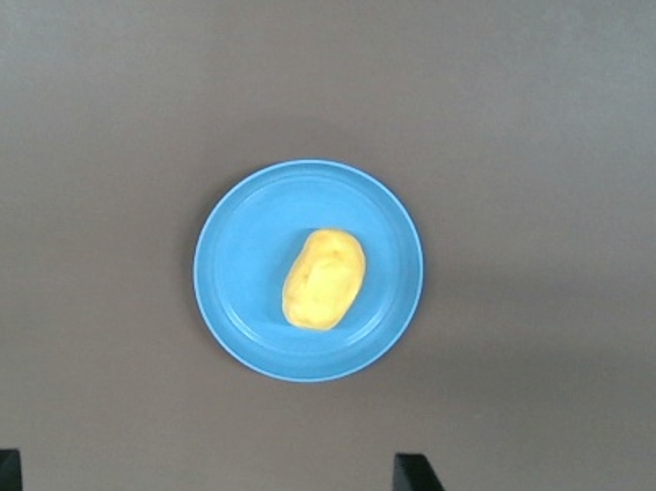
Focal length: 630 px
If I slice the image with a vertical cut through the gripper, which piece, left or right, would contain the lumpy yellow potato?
Right
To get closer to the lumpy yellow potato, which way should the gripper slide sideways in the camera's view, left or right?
Right
